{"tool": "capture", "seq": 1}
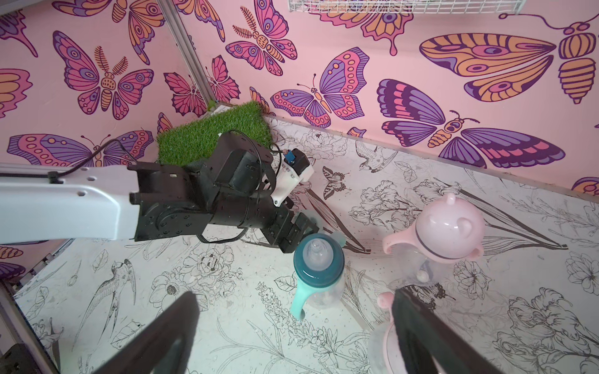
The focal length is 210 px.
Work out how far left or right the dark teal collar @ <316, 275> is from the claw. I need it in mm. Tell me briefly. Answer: Maybe 26 millimetres to the right.
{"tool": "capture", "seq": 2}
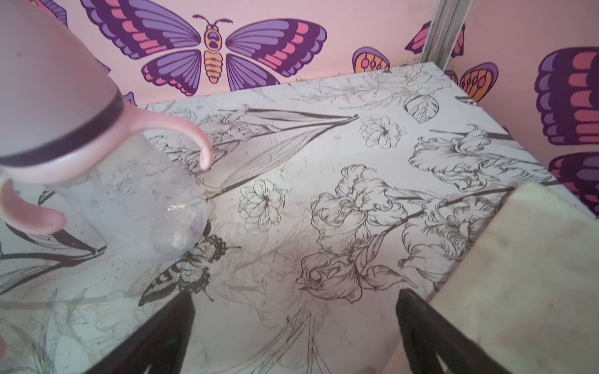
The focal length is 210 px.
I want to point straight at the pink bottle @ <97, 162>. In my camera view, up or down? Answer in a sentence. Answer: The gripper should go up.
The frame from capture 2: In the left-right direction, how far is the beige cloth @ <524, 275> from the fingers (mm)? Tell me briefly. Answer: Just about 168 millimetres to the right.
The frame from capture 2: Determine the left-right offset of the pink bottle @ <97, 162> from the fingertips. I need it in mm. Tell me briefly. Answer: About 109 millimetres to the left, I think.
